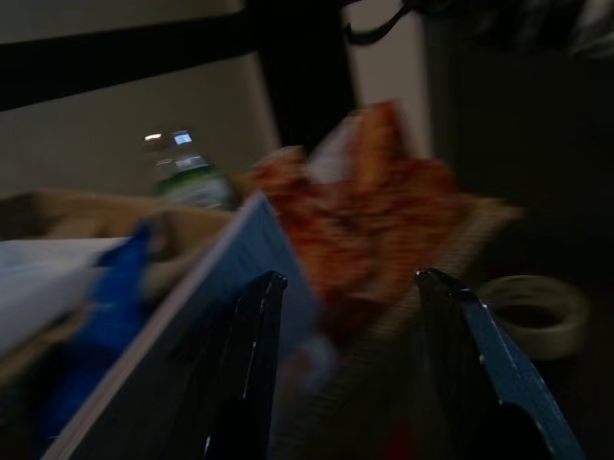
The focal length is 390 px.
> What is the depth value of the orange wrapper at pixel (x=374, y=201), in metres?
0.208 m
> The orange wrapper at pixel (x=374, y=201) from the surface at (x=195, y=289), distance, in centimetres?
14.2 cm
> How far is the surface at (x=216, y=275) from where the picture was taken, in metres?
0.088 m
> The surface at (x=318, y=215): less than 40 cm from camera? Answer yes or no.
yes
